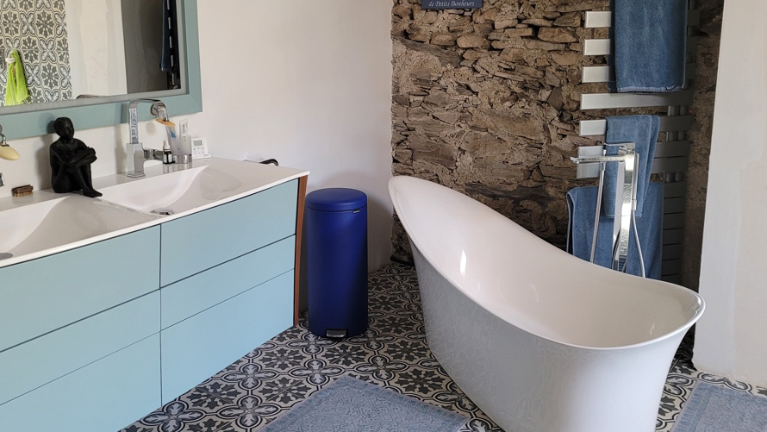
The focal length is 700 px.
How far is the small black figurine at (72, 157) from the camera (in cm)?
231.2
